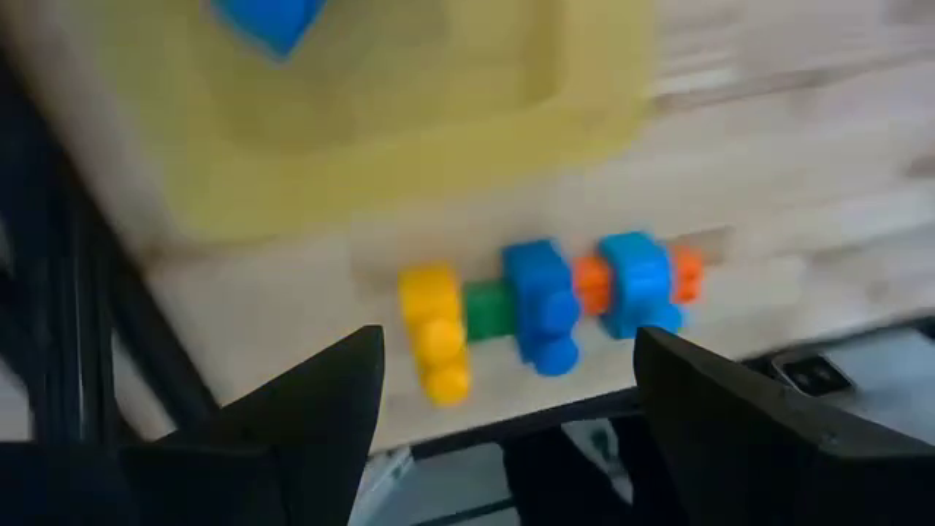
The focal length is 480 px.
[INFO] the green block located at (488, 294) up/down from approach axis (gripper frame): down 0.057 m
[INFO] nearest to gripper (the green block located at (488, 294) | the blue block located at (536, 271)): the blue block
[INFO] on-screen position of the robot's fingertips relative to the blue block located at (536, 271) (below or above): below
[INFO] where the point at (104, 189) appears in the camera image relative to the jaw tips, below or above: above
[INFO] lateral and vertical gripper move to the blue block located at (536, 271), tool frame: right 0.025 m / down 0.034 m
